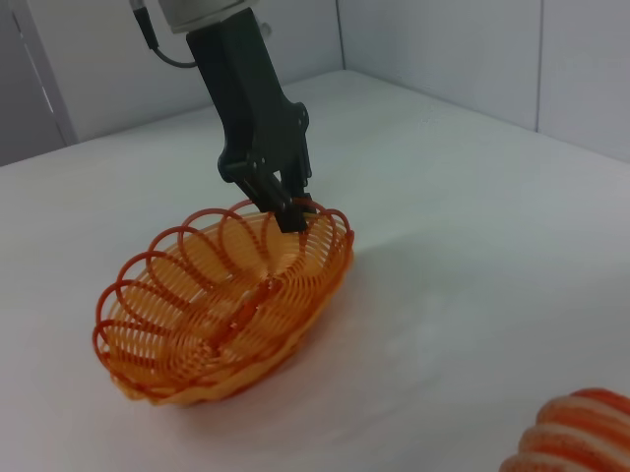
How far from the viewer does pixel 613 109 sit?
0.495m

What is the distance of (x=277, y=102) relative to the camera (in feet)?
1.211

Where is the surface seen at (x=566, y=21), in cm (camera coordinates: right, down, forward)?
(20.6, -18.2, 50.5)

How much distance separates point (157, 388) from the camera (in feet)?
1.042

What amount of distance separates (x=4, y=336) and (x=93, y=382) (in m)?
0.102

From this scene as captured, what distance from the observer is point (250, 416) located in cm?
31.9

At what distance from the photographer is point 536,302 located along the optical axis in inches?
14.40

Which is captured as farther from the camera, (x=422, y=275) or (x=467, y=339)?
(x=422, y=275)

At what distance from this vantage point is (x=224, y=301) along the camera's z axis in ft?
1.318

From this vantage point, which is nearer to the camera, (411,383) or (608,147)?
(411,383)

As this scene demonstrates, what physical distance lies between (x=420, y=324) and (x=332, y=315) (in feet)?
0.190

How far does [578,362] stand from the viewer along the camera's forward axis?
0.317 metres

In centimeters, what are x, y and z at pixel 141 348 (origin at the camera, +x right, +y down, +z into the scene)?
(-10.9, 6.8, 36.4)

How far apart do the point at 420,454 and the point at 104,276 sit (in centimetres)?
29.6

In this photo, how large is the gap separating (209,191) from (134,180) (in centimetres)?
10.6

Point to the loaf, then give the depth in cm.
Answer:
(572, 437), 23.6 cm

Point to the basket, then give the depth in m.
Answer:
(222,308), 0.396 m

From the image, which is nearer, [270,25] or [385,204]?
[385,204]

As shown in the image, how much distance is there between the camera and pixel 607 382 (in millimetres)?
303
